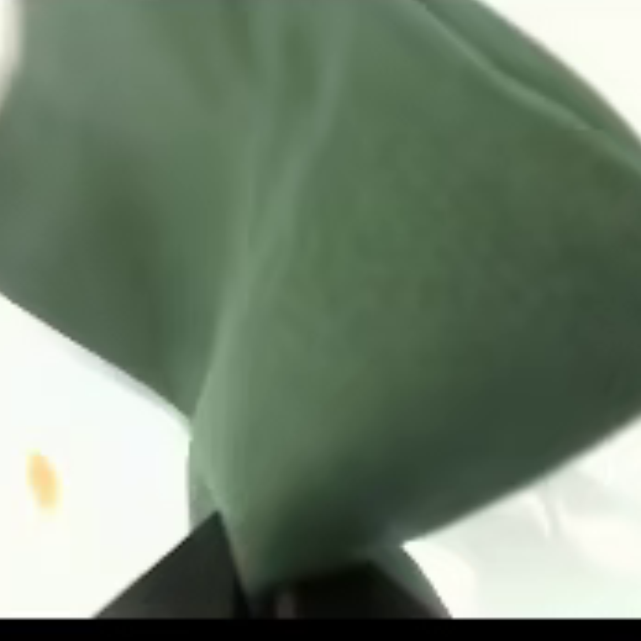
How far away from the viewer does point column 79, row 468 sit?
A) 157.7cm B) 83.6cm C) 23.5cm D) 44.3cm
D)
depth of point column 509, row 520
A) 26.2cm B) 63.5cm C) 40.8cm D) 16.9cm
A)
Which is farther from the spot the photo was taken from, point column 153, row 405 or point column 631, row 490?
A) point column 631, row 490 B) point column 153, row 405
B)
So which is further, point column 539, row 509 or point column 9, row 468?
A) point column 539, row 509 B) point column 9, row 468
B)
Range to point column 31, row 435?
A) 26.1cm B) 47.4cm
B)
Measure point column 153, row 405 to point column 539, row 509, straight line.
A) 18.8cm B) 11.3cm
A)
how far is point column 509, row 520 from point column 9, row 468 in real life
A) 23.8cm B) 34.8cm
B)
